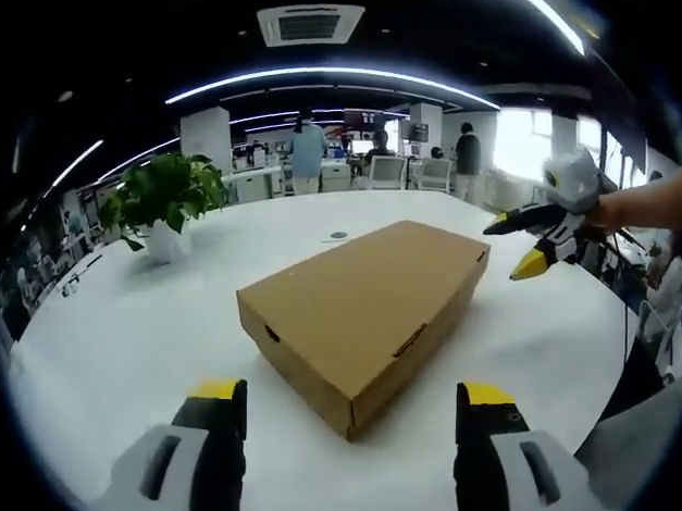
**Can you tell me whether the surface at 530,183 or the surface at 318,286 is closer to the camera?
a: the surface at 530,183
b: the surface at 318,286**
b: the surface at 318,286

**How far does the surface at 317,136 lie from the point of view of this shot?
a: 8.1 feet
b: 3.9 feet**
a: 8.1 feet

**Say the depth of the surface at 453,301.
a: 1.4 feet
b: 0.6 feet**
b: 0.6 feet

